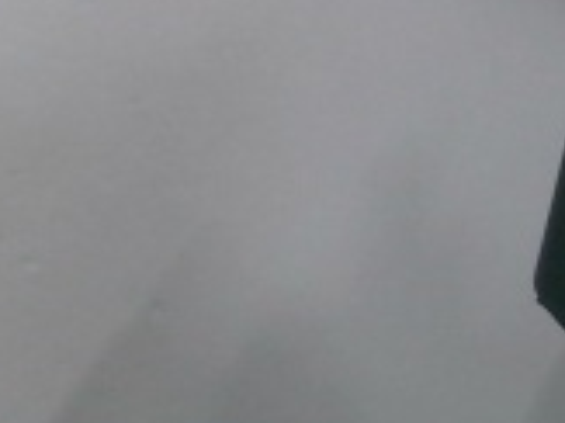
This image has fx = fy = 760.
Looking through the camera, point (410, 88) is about 16.4 cm away.
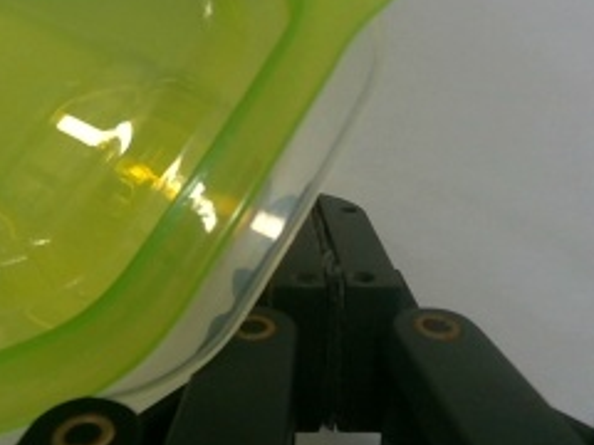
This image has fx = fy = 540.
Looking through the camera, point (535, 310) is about 12.7 cm away.
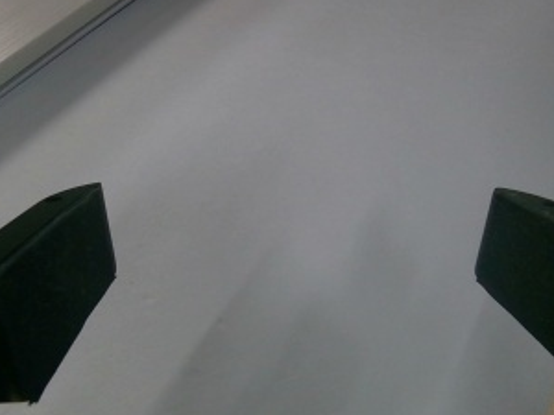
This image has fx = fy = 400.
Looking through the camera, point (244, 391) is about 12.5 cm away.
